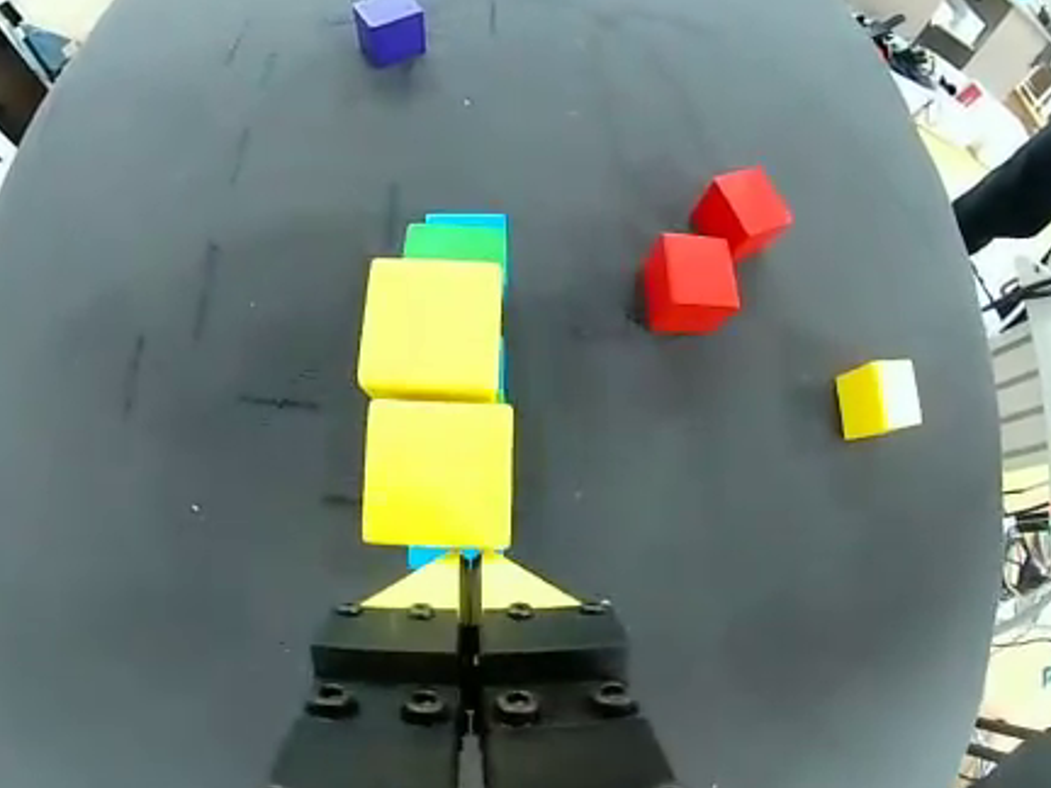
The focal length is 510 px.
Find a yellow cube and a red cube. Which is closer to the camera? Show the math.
Yellow cube: pixel (436, 458), depth ≈ 10.3 cm
Red cube: pixel (692, 278), depth ≈ 17.9 cm
Depths: 10.3 < 17.9
Closer: yellow cube
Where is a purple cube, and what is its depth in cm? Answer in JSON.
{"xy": [388, 20], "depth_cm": 21.9}
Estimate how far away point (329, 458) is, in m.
0.19
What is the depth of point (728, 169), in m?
0.23
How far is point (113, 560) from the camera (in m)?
0.17
